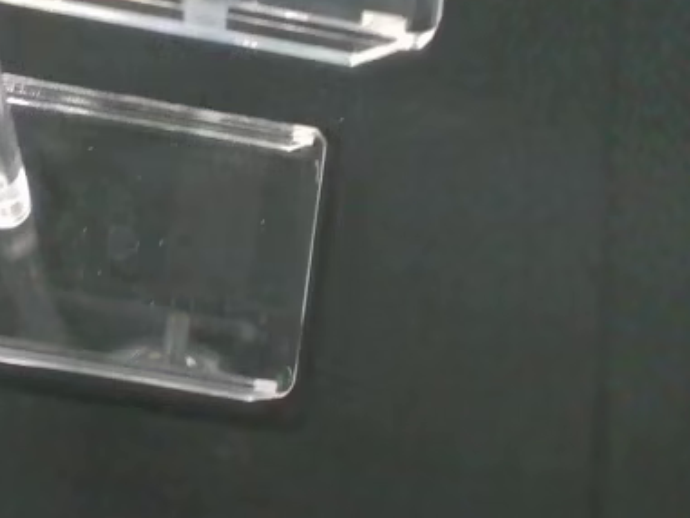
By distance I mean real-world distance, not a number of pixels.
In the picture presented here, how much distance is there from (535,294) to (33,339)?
164mm

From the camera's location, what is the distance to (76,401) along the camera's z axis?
0.333 m

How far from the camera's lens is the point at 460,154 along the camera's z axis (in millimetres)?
390

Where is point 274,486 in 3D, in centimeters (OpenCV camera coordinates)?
(-2.1, 6.9, 33.4)

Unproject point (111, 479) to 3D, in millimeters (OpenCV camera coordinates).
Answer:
(-70, 66, 326)

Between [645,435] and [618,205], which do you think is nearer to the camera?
[645,435]

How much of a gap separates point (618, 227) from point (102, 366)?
181 mm

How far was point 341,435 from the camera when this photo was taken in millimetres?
344

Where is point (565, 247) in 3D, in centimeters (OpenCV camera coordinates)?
(7.5, -0.4, 38.3)

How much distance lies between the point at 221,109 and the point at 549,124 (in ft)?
0.382

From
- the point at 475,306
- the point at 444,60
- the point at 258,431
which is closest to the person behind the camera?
the point at 258,431

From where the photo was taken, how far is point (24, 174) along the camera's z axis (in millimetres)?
326

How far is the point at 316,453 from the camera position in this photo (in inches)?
13.38

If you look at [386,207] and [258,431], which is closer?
[258,431]

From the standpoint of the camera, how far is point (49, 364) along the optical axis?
0.336 metres

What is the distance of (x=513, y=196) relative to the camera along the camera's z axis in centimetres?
38.7

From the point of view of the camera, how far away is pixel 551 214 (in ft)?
1.269

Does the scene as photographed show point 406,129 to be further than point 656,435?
Yes

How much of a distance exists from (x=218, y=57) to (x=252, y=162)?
43 millimetres

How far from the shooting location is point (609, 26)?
1.382 ft

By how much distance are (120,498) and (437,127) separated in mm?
168

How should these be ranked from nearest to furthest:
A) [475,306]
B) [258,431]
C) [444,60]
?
[258,431]
[475,306]
[444,60]

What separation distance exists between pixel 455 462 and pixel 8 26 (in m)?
0.211
